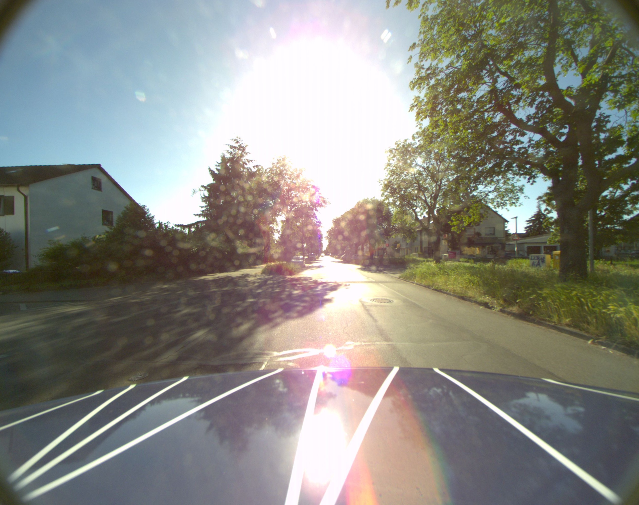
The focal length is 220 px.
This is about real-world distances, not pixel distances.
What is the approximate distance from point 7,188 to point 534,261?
34557mm

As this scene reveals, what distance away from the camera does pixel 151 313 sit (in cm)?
661

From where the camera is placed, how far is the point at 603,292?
5.80 m

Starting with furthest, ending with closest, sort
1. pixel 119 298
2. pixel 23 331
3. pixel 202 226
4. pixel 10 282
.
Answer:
pixel 202 226 > pixel 10 282 > pixel 119 298 > pixel 23 331

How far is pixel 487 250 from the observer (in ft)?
127

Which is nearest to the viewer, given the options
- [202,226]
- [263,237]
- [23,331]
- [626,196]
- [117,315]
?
[23,331]

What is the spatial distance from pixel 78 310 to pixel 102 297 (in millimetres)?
2484

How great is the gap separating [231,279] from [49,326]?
9.41 metres

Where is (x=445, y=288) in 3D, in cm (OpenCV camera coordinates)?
(499, 134, 901)

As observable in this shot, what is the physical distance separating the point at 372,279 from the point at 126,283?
14039mm

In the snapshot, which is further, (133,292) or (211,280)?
(211,280)

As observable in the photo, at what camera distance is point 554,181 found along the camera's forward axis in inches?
294

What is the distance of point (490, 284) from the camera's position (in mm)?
7694

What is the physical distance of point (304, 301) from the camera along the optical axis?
7839mm

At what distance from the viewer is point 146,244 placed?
41.1 ft

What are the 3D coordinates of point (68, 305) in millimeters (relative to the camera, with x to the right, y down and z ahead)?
(-9593, 1910, 8537)

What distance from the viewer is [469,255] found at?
3866 centimetres

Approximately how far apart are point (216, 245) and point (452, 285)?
17644 mm

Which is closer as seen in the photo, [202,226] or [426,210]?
[426,210]

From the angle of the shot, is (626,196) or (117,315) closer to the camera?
(117,315)

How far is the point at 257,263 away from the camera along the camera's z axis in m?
31.8

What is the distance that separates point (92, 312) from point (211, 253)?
11.9 m

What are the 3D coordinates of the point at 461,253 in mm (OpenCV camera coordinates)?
(22023, -299, 35039)
